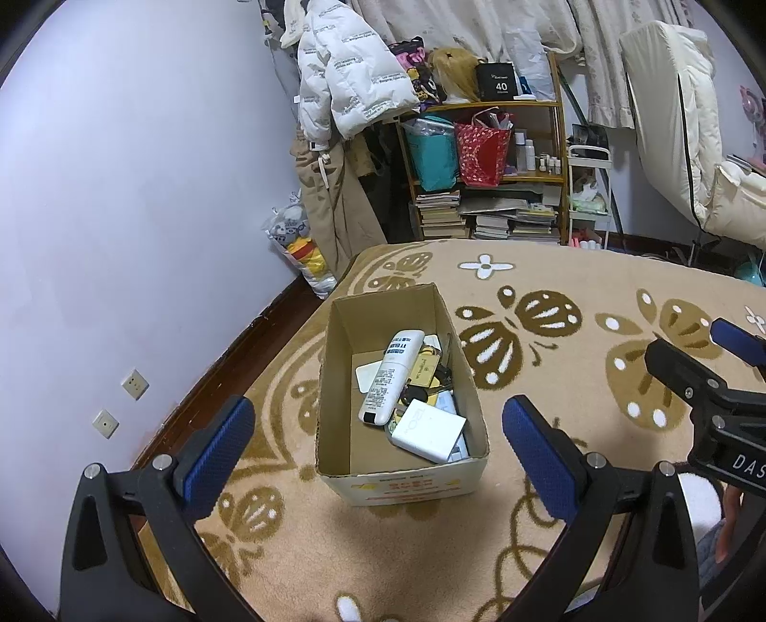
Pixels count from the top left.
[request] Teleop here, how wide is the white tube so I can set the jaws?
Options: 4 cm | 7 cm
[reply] 4 cm
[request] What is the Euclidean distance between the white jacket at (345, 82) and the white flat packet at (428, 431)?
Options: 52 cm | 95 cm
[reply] 95 cm
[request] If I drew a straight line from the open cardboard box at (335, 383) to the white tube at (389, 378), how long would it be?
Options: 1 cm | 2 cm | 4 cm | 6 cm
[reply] 6 cm
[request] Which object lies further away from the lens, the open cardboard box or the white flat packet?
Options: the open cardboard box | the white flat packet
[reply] the open cardboard box
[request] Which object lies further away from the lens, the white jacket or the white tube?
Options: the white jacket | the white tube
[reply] the white jacket
